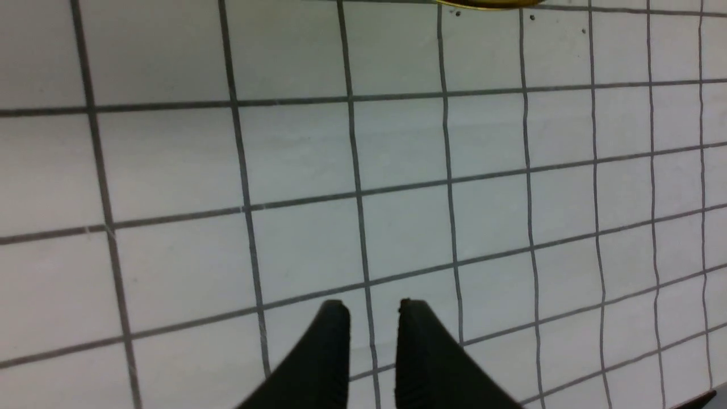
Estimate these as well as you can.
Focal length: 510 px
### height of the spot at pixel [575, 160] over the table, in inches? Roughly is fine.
approximately 0 in

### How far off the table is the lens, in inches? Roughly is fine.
approximately 8 in

